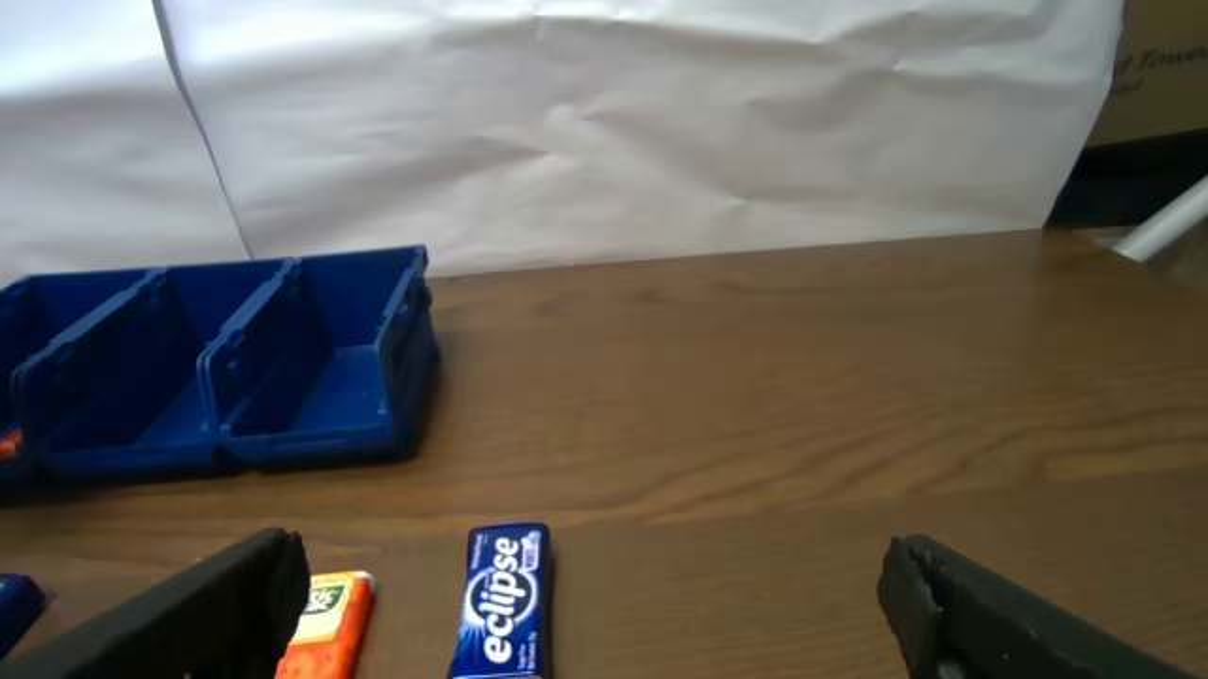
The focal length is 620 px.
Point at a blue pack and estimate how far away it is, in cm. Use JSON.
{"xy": [504, 602], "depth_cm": 25.2}
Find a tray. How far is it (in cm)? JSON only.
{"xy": [225, 359], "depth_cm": 35.2}
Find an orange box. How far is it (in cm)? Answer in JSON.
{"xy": [325, 619], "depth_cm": 26.2}
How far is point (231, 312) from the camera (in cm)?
47.3
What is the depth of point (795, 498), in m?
0.334
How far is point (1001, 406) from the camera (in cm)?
39.4
